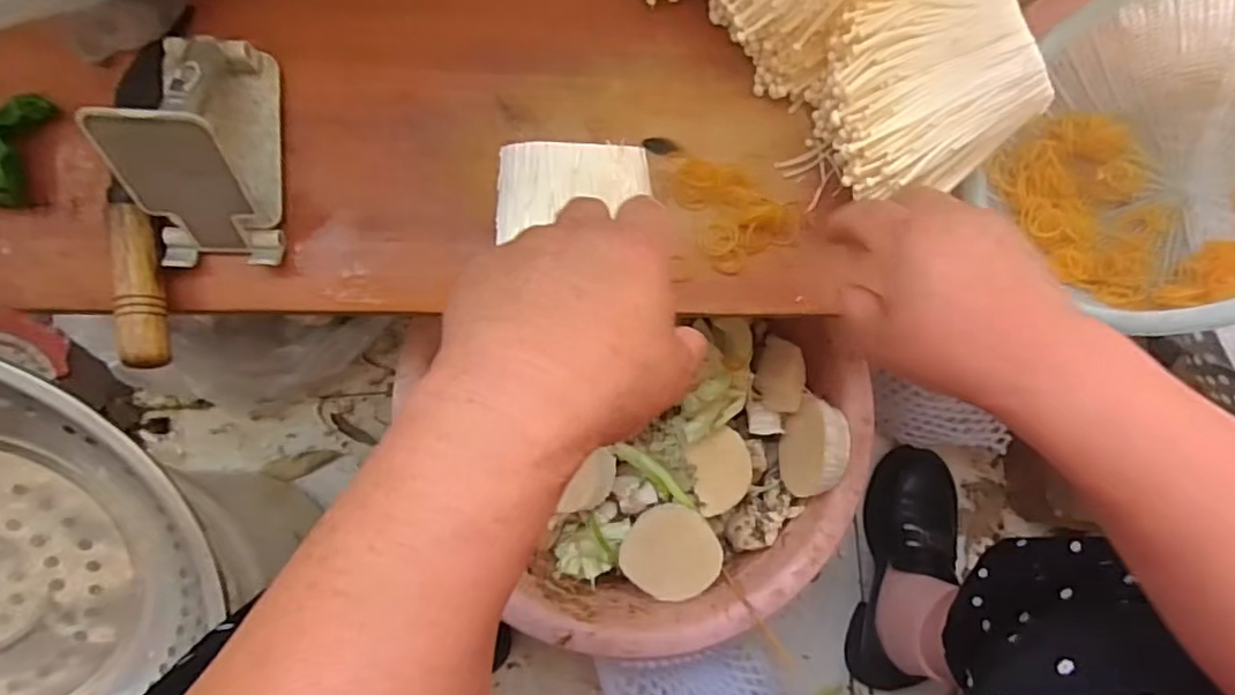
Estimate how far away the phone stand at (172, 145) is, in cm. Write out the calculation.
Endpoints: (180, 37), (180, 268)
Actual size ≈ 13.2 cm
Size in pixels = 268 - 37 = 231 px
Focal length ≈ 670 px
Distance = focal length × actual size / size in pixels = 670 × 13.2 / 231 = 38.3 cm
